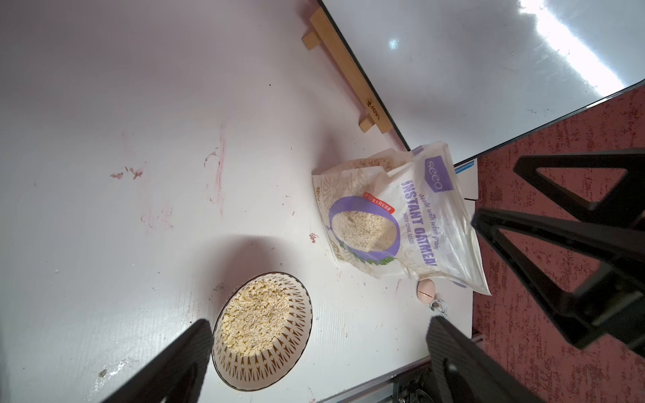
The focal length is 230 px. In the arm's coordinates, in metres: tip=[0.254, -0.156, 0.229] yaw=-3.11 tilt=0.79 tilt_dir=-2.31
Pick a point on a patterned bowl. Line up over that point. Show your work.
Patterned bowl: pixel (254, 372)
Where the gripper would land: (216, 255)
Error right in the image ≈ 0.033 m
Error up in the image ≈ -0.119 m
Image right, in the arm's axes = (cos(yaw), sin(yaw)) = (cos(-3.11), sin(-3.11)) = (-1.000, -0.032)
Image up, in the arm's axes = (-sin(yaw), cos(yaw)) = (0.032, -1.000)
Move = error right × image right + error up × image up = 0.033 × (-1.000, -0.032) + (-0.119) × (0.032, -1.000) = (-0.037, 0.118) m
New position = tip + move = (0.254, -0.156) + (-0.037, 0.118) = (0.217, -0.038) m
Length of the move = √((-0.037)² + 0.118²) = 0.124 m
Already lined up (within 0.02 m)? 0.124 ≥ 0.02, so no
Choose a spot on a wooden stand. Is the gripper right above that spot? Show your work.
Wooden stand: pixel (323, 34)
Where the gripper would land: (216, 255)
Error right in the image ≈ 0.122 m
Error up in the image ≈ 0.281 m
Image right, in the arm's axes = (cos(yaw), sin(yaw)) = (cos(-3.11), sin(-3.11)) = (-1.000, -0.032)
Image up, in the arm's axes = (-sin(yaw), cos(yaw)) = (0.032, -1.000)
Move = error right × image right + error up × image up = 0.122 × (-1.000, -0.032) + 0.281 × (0.032, -1.000) = (-0.113, -0.285) m
New position = tip + move = (0.254, -0.156) + (-0.113, -0.285) = (0.141, -0.441) m
Length of the move = √((-0.113)² + (-0.285)²) = 0.307 m
Lined up (within 0.02 m)? 0.307 ≥ 0.02, so no
